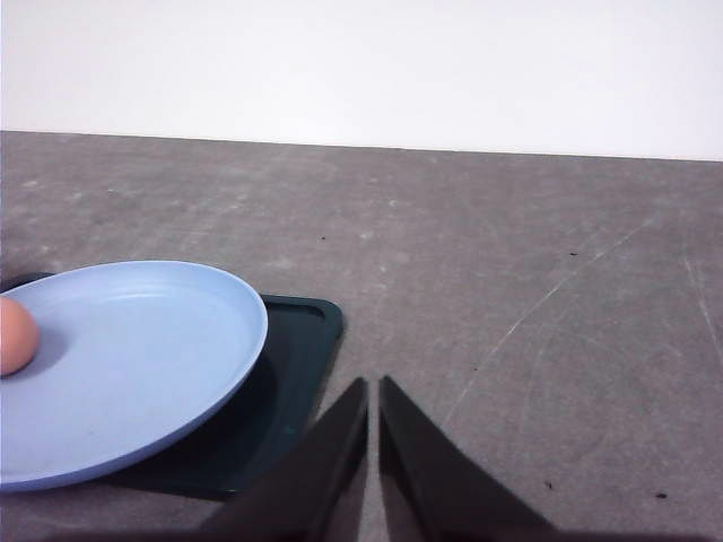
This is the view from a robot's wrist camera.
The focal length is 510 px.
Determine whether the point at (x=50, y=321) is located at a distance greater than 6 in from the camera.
Yes

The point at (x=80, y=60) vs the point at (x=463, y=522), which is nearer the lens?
The point at (x=463, y=522)

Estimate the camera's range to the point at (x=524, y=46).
24.6 in

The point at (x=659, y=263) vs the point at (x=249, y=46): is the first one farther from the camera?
No

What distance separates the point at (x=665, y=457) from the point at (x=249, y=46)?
25.1 in

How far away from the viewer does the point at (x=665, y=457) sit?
10.4 in

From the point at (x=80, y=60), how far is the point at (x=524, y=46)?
23.2 in

